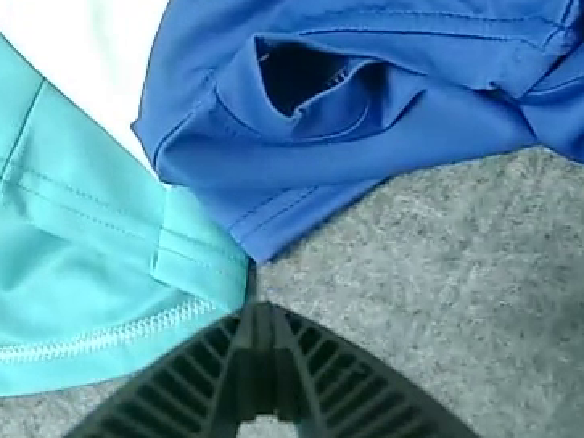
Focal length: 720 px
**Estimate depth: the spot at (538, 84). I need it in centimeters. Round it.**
22 cm

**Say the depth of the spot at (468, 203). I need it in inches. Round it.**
10 in

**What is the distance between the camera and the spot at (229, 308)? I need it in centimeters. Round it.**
25 cm

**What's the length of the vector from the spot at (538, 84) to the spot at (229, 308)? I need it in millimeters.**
126 mm

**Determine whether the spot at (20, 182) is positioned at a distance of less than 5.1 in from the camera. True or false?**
False

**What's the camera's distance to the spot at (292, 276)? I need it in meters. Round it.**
0.26 m

